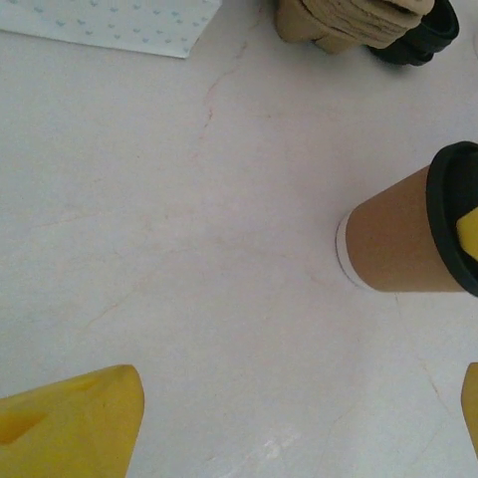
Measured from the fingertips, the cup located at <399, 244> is 14 centimetres away.
